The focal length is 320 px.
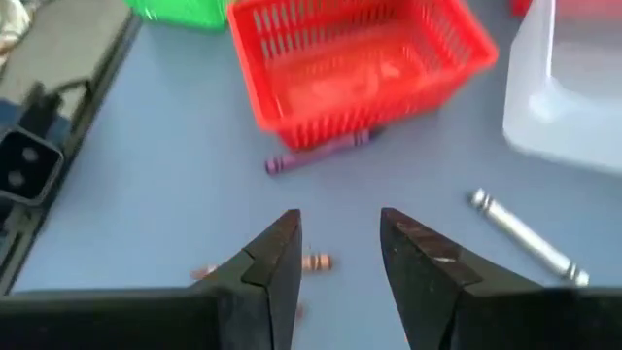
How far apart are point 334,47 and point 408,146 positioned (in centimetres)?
10.9

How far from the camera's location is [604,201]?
0.210 meters

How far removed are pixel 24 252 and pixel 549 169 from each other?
37.5cm

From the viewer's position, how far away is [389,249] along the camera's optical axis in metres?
0.095

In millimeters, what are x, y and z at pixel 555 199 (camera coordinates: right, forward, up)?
(167, 213, -18)

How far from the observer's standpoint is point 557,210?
0.689 ft

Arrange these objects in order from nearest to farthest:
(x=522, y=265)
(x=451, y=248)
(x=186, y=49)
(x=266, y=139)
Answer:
(x=451, y=248)
(x=522, y=265)
(x=266, y=139)
(x=186, y=49)

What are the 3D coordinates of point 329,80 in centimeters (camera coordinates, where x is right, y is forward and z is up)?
(1.6, 25.9, 7.7)

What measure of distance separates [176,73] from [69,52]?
0.363 feet

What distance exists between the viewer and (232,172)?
23.6cm

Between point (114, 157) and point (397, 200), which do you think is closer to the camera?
point (397, 200)

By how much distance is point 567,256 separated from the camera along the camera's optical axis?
19.9 centimetres

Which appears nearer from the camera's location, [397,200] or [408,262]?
[408,262]

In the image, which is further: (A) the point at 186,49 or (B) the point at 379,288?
(A) the point at 186,49

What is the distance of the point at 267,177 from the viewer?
0.232 meters

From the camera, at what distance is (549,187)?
21.6 cm

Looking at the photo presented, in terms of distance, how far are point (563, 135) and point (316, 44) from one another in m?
0.191

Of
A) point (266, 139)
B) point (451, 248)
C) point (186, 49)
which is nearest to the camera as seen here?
point (451, 248)

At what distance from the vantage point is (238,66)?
275 millimetres

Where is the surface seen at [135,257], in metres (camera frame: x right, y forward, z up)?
(-0.120, 0.216, -0.057)

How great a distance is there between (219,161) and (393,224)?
17.7 cm

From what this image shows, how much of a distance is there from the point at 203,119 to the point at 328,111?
120 mm

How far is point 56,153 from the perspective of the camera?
230 millimetres
